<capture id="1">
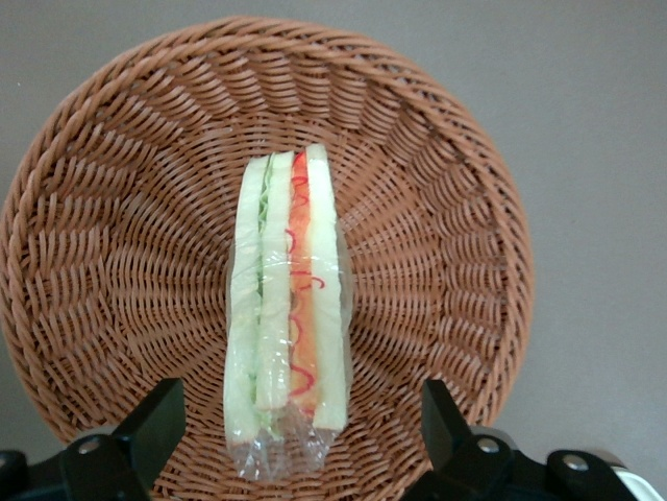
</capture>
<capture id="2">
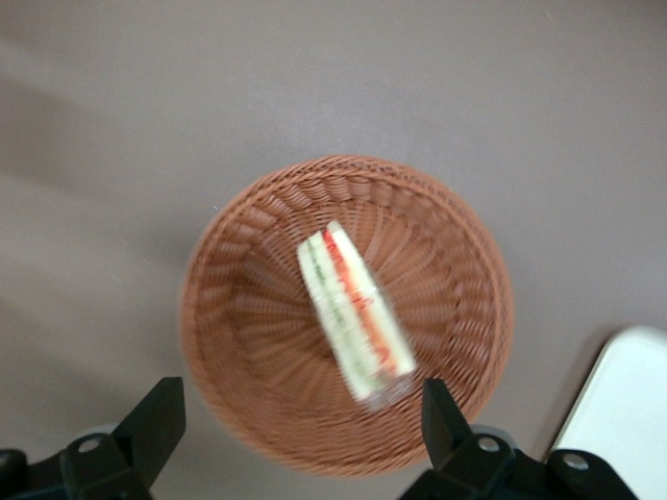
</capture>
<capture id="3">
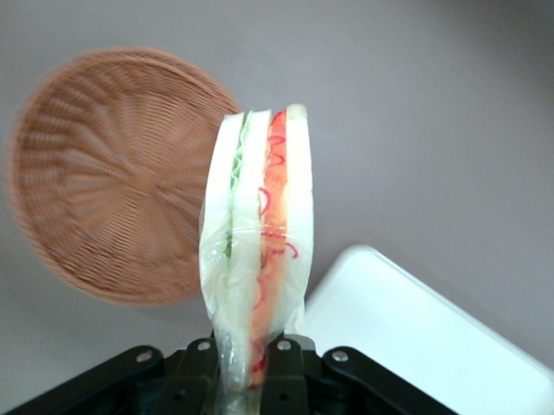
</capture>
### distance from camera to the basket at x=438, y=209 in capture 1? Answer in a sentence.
It's about 25.2 cm away.

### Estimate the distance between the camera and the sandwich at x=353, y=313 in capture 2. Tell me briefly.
About 30.8 cm.

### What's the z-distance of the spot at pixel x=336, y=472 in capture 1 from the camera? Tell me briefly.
Somewhere near 25.9 cm.

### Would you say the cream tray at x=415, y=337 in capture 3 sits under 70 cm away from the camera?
yes

